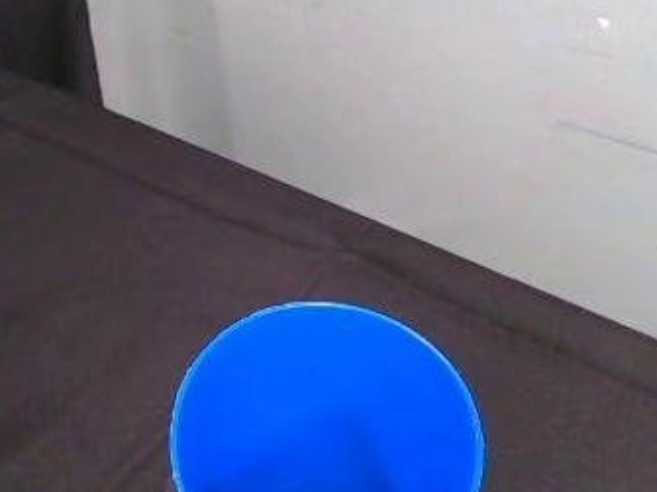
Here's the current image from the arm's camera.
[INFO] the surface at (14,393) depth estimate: 34.9 centimeters
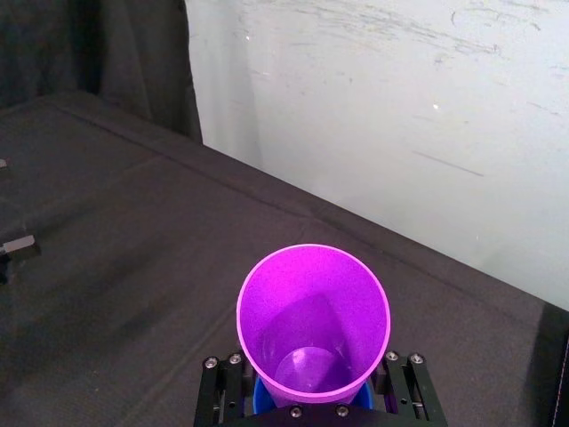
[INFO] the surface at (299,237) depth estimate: 40.2 centimeters
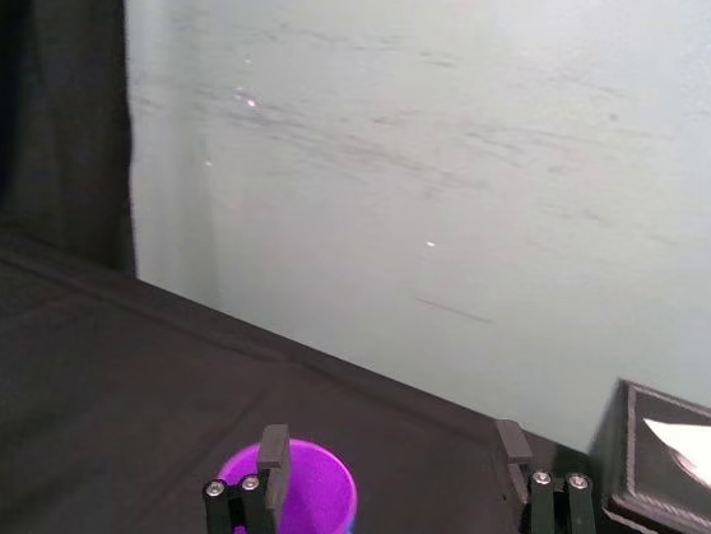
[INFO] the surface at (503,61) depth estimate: 58.6 centimeters
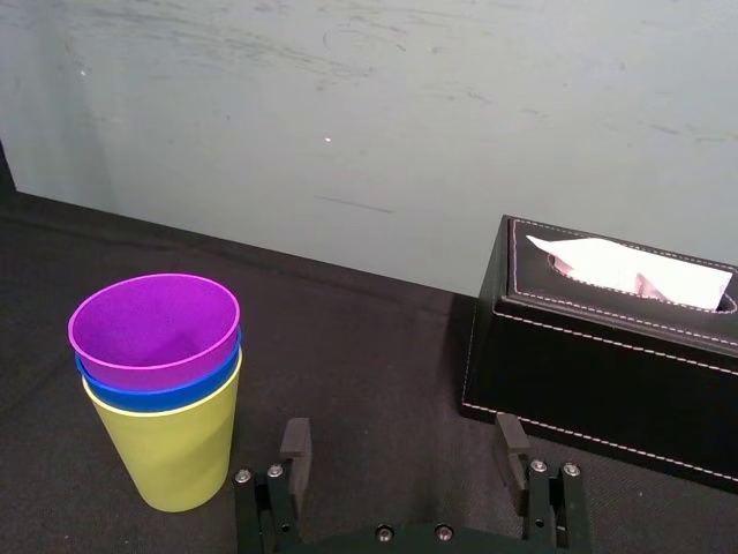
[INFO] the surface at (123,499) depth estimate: 22.5 centimeters
